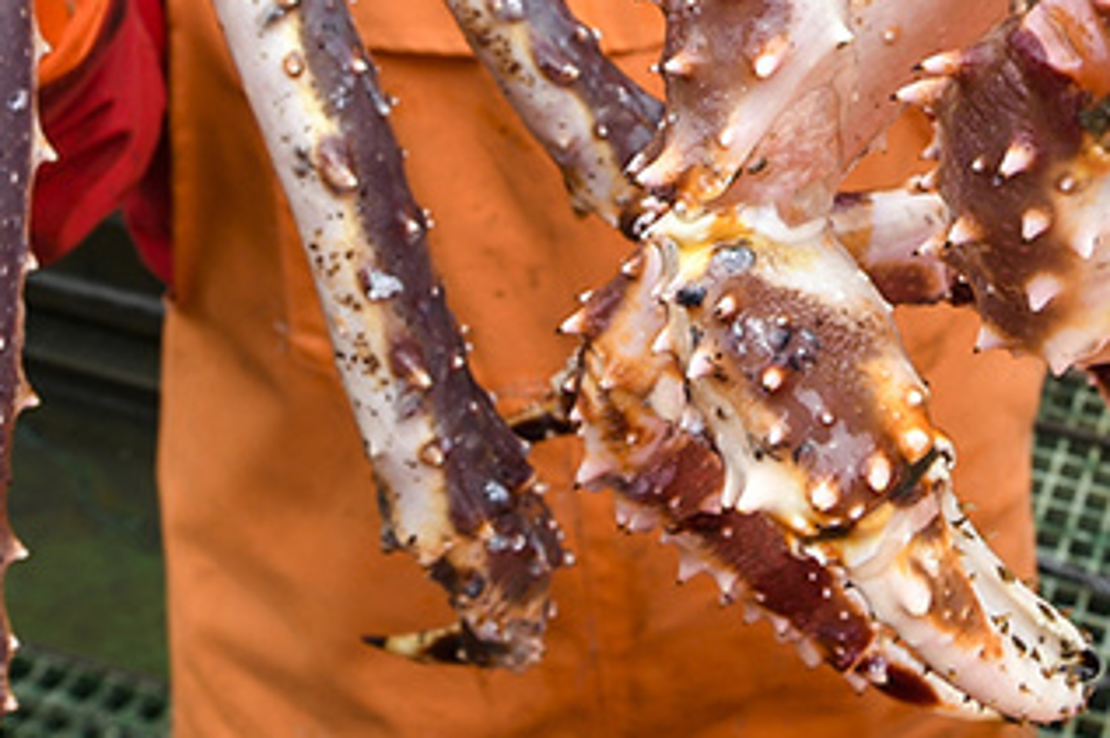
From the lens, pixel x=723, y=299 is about 36.8 centimetres away.
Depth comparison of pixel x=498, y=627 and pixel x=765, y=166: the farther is pixel x=498, y=627.
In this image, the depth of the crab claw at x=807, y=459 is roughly 35.6 centimetres.
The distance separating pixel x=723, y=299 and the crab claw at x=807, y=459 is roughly 3.0 centimetres.
